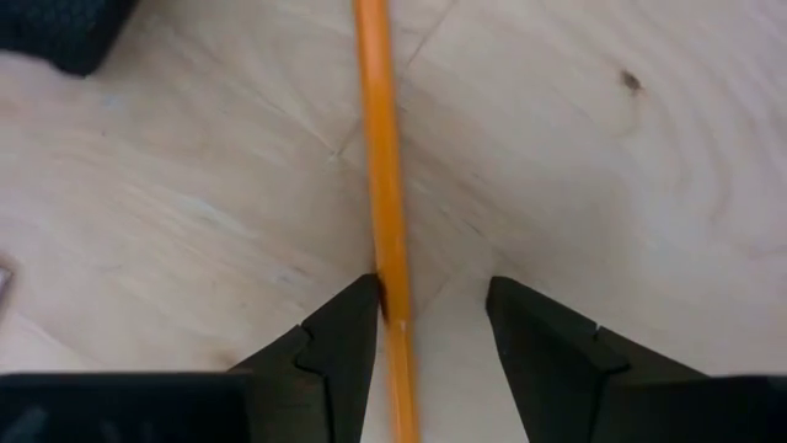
Question: If you spun the picture half a turn, which of the orange pencil located at (378, 147) or the shaft located at (387, 277) would sit higher in the frame?
Answer: the shaft

Question: If this photo were flipped upside down, would the orange pencil located at (378, 147) appear below the shaft located at (387, 277)?
Answer: yes

